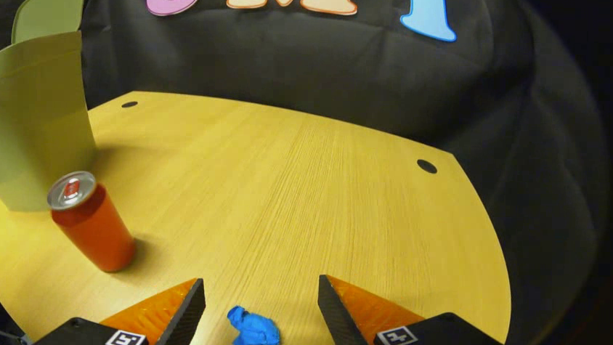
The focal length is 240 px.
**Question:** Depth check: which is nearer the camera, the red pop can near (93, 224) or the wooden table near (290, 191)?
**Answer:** the red pop can

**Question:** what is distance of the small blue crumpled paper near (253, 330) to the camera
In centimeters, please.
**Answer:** 13.4 centimeters

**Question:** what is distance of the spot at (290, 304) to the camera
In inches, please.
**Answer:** 6.5 inches

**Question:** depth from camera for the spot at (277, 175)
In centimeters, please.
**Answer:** 30.9 centimeters

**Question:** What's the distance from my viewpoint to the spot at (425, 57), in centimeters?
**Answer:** 45.1 centimeters

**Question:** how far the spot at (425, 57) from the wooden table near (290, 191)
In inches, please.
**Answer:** 19.2 inches

